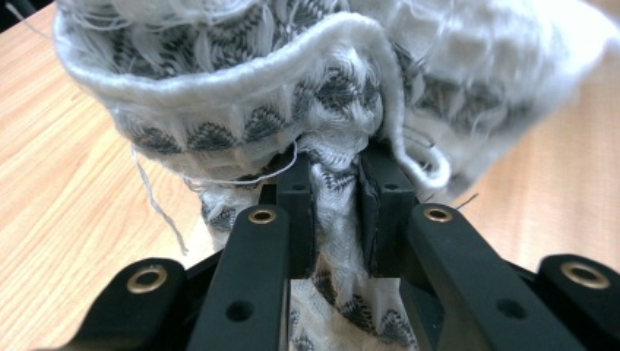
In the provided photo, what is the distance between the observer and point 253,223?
7.3cm

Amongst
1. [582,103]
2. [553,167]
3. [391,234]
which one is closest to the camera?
[391,234]

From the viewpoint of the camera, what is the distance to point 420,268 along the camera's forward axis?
2.88 inches

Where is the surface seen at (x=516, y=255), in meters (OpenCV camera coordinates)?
(0.100, 0.038, 0.153)

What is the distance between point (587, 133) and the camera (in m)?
0.19

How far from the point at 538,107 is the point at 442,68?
0.087ft

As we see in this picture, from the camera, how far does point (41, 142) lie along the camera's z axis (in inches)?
9.21

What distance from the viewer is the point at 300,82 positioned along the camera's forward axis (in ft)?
0.28

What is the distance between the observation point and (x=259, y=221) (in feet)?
0.24

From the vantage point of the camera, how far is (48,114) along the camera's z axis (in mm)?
252

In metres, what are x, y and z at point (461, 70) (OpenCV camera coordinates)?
(0.041, -0.029, 0.086)

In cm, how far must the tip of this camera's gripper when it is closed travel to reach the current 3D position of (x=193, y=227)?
10.5

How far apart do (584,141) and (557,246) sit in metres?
0.08

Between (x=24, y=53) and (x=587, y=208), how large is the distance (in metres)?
0.48

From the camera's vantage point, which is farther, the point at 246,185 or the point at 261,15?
the point at 246,185

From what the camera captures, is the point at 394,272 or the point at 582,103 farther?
the point at 582,103

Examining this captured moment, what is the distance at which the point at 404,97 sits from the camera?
0.309 ft

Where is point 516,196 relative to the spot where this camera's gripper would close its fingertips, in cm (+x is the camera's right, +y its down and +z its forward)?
(10.2, 0.9, 5.9)

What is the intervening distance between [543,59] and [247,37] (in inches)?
2.87

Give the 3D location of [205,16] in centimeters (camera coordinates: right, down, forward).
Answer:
(-2.4, -3.6, 7.1)

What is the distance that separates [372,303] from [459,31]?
80 mm

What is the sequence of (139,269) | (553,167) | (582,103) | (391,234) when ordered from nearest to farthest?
(139,269), (391,234), (553,167), (582,103)

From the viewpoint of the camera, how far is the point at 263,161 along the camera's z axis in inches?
3.80

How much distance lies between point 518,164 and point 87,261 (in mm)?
249

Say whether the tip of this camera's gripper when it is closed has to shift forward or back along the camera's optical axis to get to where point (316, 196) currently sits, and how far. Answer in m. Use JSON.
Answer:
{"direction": "back", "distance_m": 0.019}

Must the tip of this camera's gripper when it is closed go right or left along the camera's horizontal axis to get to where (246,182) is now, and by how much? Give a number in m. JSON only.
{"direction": "left", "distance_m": 0.030}

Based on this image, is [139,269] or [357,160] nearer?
[139,269]
